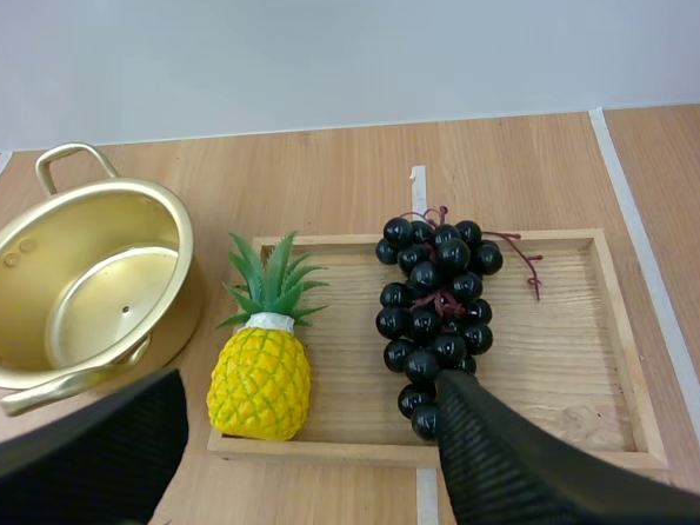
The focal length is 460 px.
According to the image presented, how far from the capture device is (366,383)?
0.302 meters

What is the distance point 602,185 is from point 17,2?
1.615ft

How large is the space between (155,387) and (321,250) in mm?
260

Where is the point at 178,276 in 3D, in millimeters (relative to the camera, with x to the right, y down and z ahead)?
(-110, 9, 297)

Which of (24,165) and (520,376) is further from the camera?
(24,165)

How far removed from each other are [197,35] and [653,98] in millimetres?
403

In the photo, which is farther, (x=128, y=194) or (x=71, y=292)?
(x=71, y=292)

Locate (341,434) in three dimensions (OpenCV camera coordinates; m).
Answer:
(-0.005, 0.109, 0.287)

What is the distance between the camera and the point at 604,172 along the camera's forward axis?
373mm

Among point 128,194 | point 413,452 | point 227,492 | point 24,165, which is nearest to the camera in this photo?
point 413,452

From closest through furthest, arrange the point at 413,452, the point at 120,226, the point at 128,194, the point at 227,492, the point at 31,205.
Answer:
the point at 413,452, the point at 227,492, the point at 128,194, the point at 120,226, the point at 31,205

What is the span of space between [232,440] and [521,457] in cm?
24.7

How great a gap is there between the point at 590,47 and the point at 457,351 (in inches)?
11.14

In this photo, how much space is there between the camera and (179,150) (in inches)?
18.71

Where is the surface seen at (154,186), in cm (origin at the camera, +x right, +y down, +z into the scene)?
(-14.3, -5.6, 33.9)

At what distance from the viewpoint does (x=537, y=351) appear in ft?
0.969

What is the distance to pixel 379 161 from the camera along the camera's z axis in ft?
1.381

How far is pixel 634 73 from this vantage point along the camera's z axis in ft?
1.248

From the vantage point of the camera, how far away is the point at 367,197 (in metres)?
0.400

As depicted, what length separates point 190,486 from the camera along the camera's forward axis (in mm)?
294

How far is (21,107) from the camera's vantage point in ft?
1.521

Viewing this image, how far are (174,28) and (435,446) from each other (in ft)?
1.237

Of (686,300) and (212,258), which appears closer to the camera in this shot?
(686,300)
